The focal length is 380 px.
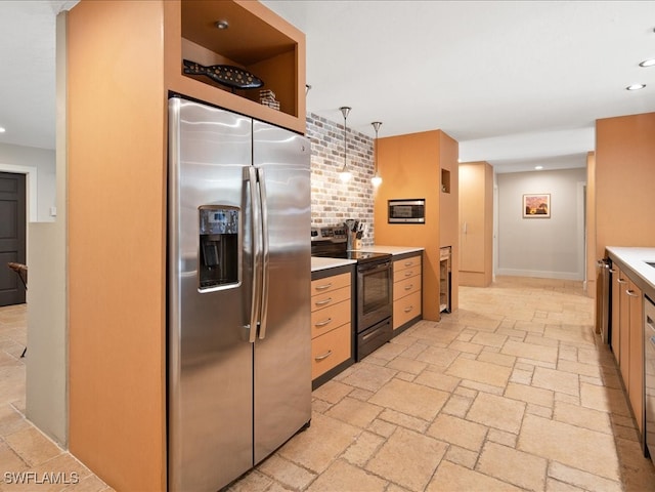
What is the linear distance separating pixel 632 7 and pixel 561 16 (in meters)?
0.35

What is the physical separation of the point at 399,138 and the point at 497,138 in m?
1.46

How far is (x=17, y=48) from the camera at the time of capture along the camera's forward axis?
8.22ft

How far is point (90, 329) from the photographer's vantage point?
1823mm

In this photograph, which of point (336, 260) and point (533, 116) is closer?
point (336, 260)

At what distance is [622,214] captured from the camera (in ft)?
13.3

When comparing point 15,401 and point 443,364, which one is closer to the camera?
point 15,401

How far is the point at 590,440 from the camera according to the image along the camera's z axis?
2.13m

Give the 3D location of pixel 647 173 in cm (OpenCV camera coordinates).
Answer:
(336, -76, 396)

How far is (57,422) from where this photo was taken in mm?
2070

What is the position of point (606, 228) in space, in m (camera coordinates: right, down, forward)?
(3.05, -0.20, 4.12)

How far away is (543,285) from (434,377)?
217 inches

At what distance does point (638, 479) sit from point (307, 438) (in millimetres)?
1640

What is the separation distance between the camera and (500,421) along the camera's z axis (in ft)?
7.69

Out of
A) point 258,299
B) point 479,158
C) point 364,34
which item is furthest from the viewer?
point 479,158

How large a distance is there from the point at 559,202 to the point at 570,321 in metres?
4.38

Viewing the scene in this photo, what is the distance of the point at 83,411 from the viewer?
1889 millimetres

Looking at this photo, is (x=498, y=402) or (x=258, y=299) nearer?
(x=258, y=299)

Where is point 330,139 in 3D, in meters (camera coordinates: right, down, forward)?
(0.03, -1.19, 4.25)

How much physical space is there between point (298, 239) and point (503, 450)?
1.60m

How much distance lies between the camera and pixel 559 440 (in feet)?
7.02

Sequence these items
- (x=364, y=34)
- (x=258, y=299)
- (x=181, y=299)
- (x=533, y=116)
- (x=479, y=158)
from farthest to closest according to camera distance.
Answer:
(x=479, y=158) > (x=533, y=116) > (x=364, y=34) > (x=258, y=299) > (x=181, y=299)

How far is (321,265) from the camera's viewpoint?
9.37 feet
